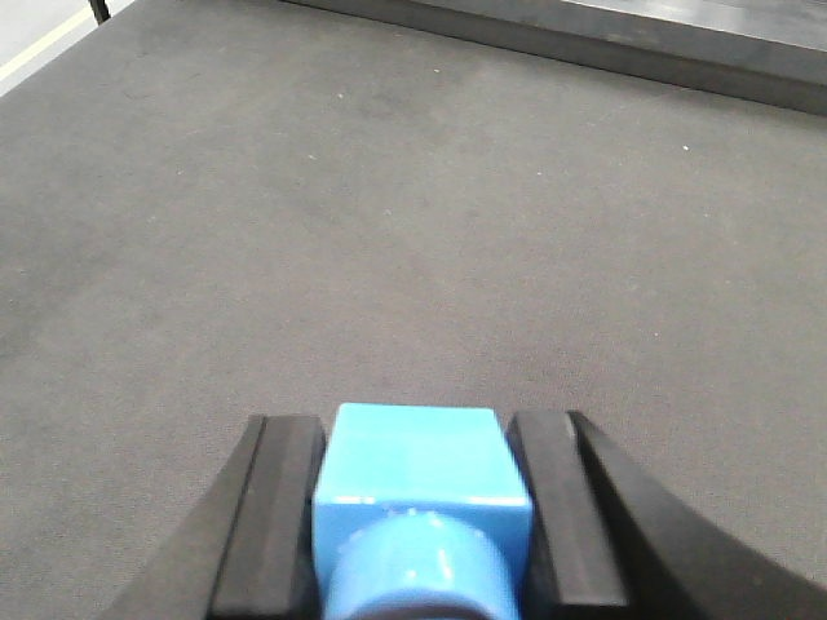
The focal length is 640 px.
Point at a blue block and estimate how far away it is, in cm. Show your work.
Pixel: (406, 465)
Edge pixels: (313, 511), (531, 511)
Apparent size = 531 - 313 = 218 px
Real size: about 3.0 cm
Depth = focal length * real size / apparent size = 640 * 3.0 / 218 = 8.8 cm
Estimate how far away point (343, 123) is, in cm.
76.7
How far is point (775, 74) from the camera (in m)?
0.75
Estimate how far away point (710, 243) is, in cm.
64.3
